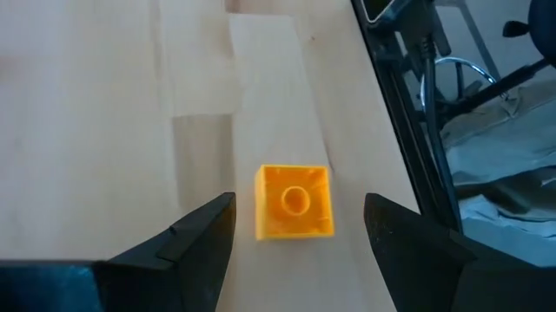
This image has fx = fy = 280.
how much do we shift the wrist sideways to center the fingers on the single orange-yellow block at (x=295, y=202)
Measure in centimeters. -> left 0.3 centimeters
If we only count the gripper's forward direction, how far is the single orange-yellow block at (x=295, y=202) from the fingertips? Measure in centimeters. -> ~1.8 centimeters
